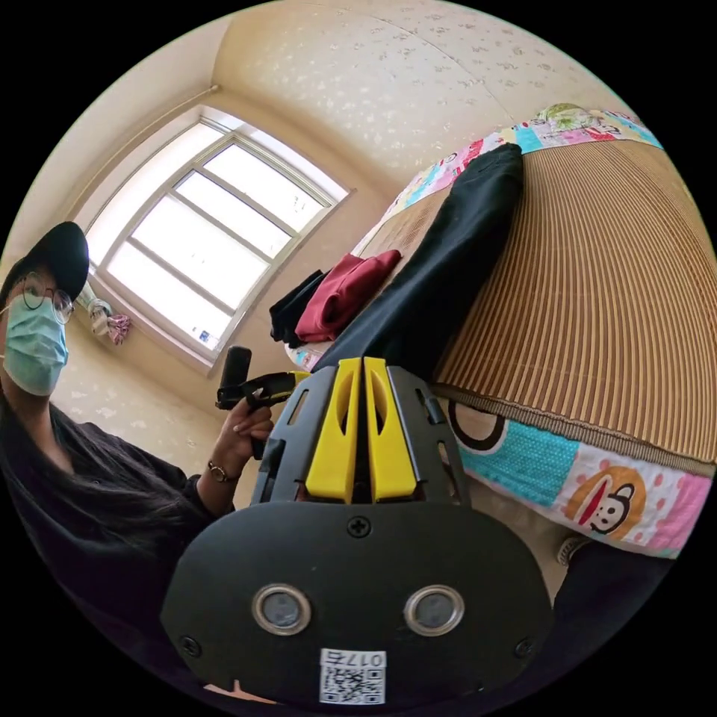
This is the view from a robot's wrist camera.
The distance from the camera to pixel (181, 364) is 1.1 m.
The distance from the camera to pixel (258, 206) is 1.3 m.
The distance from the camera to pixel (223, 235) is 1.2 m.
The distance from the camera to pixel (314, 181) is 1.4 m.
